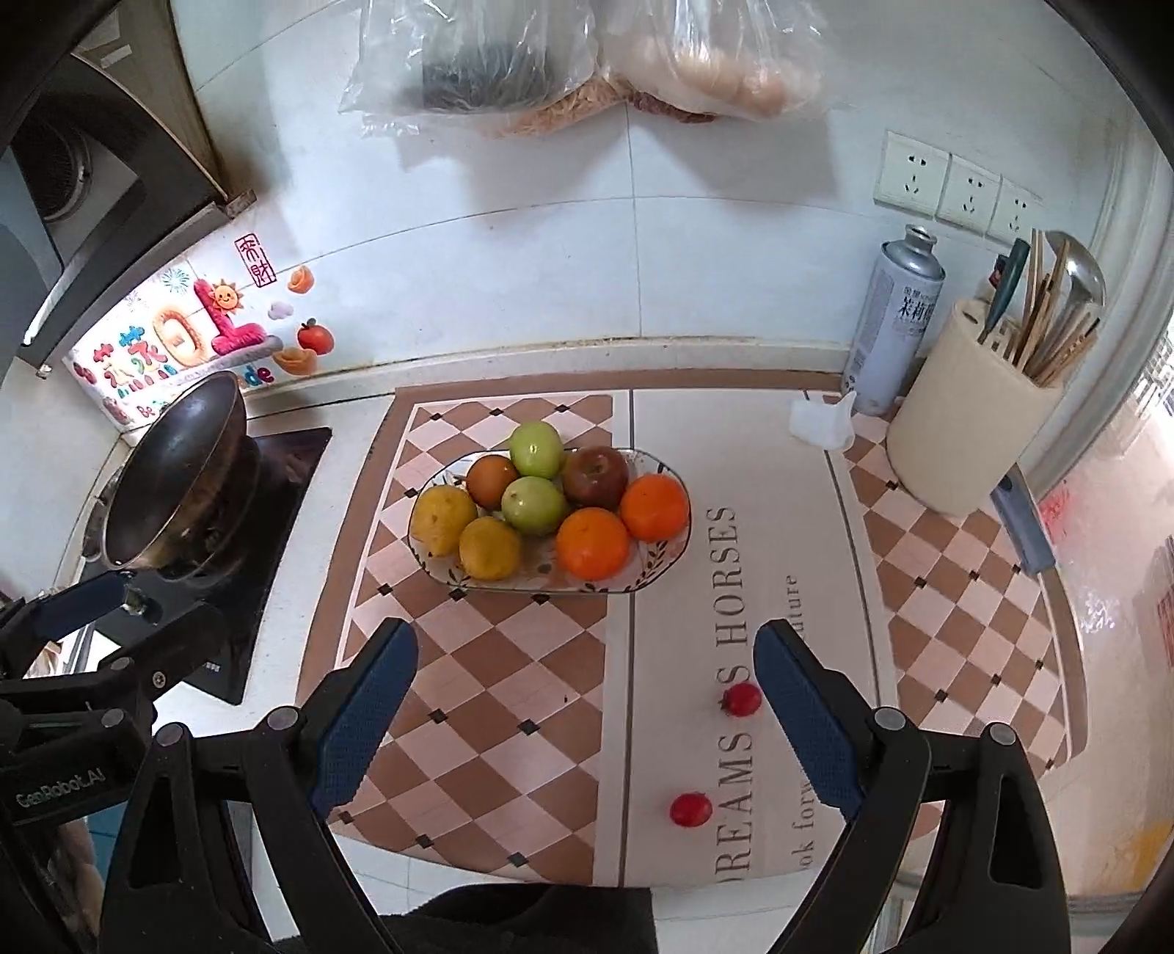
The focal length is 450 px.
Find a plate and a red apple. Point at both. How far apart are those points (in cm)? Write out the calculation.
Plate: at (540, 574), depth ≈ 40.7 cm
Red apple: at (593, 475), depth ≈ 40.2 cm
Gap across the image ≈ 10.2 cm
Depth gap = 40.7 − 40.2 = 0.5 cm
Distance = √(gap across the image² + depth gap²) = √(10.2² + 0.5²) = 10.2 cm
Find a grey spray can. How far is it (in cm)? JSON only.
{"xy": [907, 276], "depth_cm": 32.8}
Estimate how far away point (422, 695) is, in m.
0.363
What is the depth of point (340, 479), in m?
0.521
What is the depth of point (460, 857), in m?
0.277
